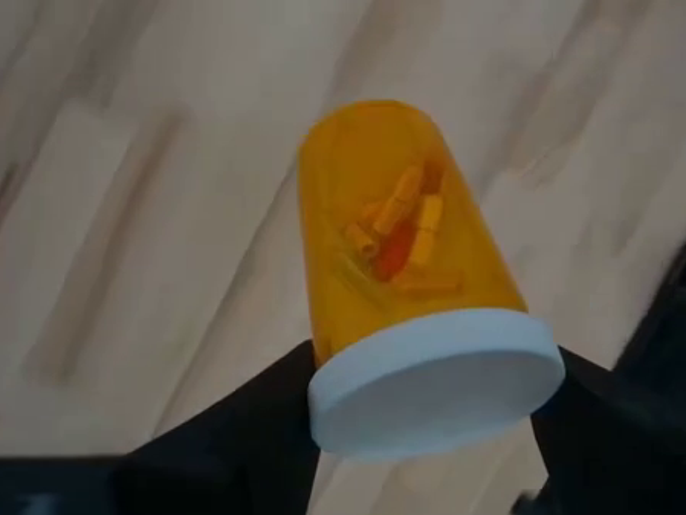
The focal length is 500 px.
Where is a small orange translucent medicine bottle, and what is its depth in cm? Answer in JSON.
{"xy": [440, 367], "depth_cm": 7.5}
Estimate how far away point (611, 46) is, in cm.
38.2
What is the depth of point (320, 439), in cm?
8.6
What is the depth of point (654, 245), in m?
0.438
